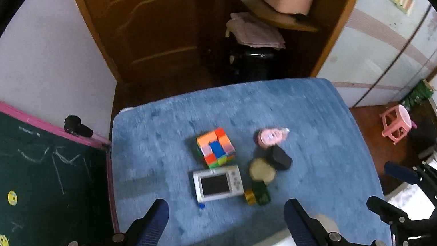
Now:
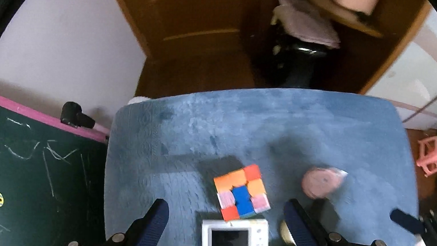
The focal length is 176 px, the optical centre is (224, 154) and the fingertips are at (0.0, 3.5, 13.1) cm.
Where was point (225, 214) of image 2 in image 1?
[207, 160]
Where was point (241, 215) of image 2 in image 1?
[218, 158]
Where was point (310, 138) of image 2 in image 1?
[259, 111]
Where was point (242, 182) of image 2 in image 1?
[215, 138]
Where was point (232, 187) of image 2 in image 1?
[209, 142]
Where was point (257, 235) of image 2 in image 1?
[232, 176]
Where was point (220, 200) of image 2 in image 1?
[202, 151]
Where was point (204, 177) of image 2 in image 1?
[190, 148]
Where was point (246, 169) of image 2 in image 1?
[216, 131]
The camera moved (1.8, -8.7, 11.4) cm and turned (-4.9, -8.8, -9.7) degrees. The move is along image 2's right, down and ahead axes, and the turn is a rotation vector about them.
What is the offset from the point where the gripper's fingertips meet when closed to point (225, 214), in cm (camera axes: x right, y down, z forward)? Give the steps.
Same point in image 1: (207, 160)
Lens distortion: small
With the camera's turn undone = (207, 160) rotated by (4.9, 8.8, 9.7) degrees = (234, 144)
Shift in y = 144 − 214 = -70 px
Pixels from centre = 144 − 154 = -10 px
Depth = (focal length × move down − pixels from centre × move ahead) / shift = (176 × (-8.7) − (-10) × 11.4) / (-70) = (-1531.2 − (-114)) / (-70) = -1417.2 / (-70) = 20.2 cm
Right of the camera ≈ 0.1 cm
Down from the camera ≈ 7.2 cm
Offset = (right, down, depth) − fingertips = (0.1, 7.2, 20.2) − (0.0, 3.5, 13.1) = (0.1, 3.7, 7.1) cm
Between the fingers? no
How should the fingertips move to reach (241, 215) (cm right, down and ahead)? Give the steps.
Same point in image 1: (218, 158)
Lens distortion: small
With the camera's turn undone = (218, 158) rotated by (4.9, 8.8, 9.7) degrees = (246, 144)
Shift in y = 144 − 215 = -71 px
Pixels from centre = 144 − 154 = -10 px
Depth = (focal length × move down − pixels from centre × move ahead) / shift = (176 × (-8.7) − (-10) × 11.4) / (-71) = (-1531.2 − (-114)) / (-71) = -1417.2 / (-71) = 20.0 cm
Right of the camera ≈ 2.0 cm
Down from the camera ≈ 7.3 cm
Offset = (right, down, depth) − fingertips = (2.0, 7.3, 20.0) − (0.0, 3.5, 13.1) = (2.0, 3.8, 6.9) cm
Between the fingers? no
